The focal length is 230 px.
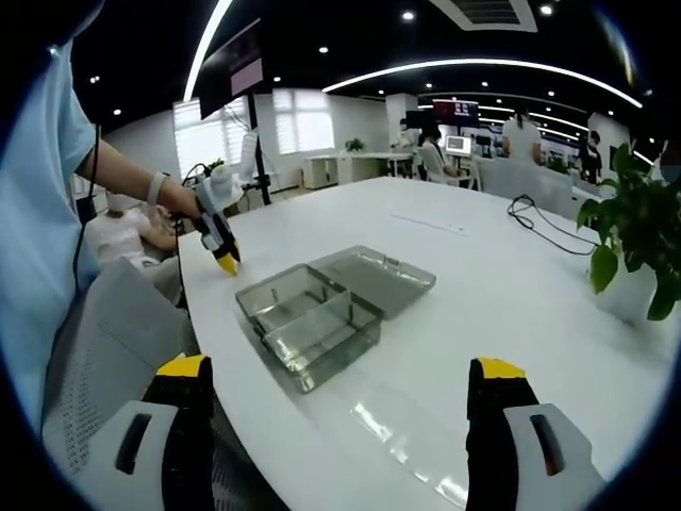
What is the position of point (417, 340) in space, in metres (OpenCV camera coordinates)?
(0.090, 0.094, 0.244)

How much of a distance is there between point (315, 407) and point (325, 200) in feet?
2.532

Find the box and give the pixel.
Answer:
(310, 309)

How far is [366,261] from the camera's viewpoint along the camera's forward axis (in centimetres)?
37.0

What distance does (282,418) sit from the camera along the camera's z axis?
169 mm

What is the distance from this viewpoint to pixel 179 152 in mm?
3254

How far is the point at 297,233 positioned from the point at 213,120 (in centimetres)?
470.7

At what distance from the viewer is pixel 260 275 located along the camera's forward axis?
0.403m

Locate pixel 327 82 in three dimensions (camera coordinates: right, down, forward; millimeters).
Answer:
(-340, -4287, 4177)

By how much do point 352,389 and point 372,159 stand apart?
417.1 centimetres

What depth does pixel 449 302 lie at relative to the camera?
0.962ft

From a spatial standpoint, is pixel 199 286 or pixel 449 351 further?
pixel 199 286

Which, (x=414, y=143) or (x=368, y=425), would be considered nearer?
(x=368, y=425)

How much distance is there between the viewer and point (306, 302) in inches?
12.73

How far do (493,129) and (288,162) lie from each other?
16.462ft

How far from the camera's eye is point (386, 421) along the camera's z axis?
0.162m

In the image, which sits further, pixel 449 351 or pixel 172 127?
pixel 172 127

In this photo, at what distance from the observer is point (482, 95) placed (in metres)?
3.501
